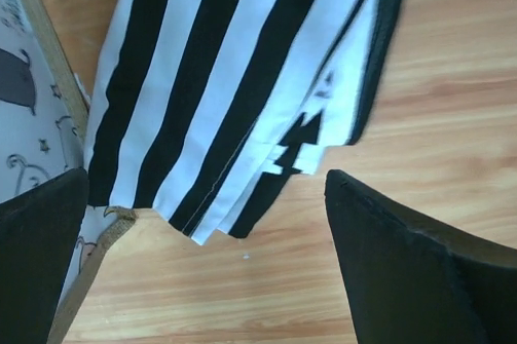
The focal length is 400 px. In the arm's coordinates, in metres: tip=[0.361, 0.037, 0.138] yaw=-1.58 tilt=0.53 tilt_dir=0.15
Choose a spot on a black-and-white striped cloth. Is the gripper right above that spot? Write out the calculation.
Black-and-white striped cloth: at (256, 17)
Where the gripper would land: (226, 103)
Offset right in the image ≈ 0.017 m
Offset up in the image ≈ 0.051 m
Image right, in the arm's axes = (cos(yaw), sin(yaw)) = (cos(-1.58), sin(-1.58)) = (-0.009, -1.000)
Image up, in the arm's axes = (-sin(yaw), cos(yaw)) = (1.000, -0.009)
Move = offset right × image right + offset up × image up = 0.017 × (-0.009, -1.000) + 0.051 × (1.000, -0.009) = (0.051, -0.017) m
Target = tip + move = (0.361, 0.037) + (0.051, -0.017) = (0.412, 0.020) m
Length of the move = √(0.051² + (-0.017)²) = 0.054 m
Lined up (within 0.02 m)? 0.054 ≥ 0.02, so no
